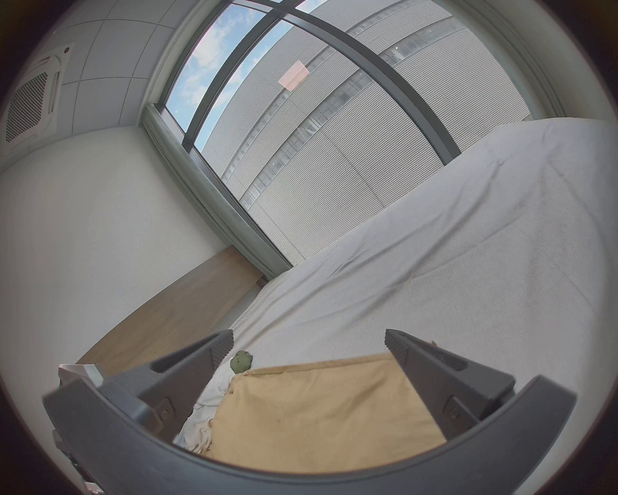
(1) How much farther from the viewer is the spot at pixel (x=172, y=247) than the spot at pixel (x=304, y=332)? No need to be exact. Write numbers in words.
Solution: six hundred sixty-four millimetres
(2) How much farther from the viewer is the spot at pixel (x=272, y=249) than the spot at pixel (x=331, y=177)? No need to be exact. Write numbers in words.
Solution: three hundred ten millimetres
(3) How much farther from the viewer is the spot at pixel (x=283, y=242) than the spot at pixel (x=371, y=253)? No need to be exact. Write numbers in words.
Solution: eight hundred thirty-nine millimetres
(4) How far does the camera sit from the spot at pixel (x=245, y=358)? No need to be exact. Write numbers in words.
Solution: four hundred twenty-six millimetres
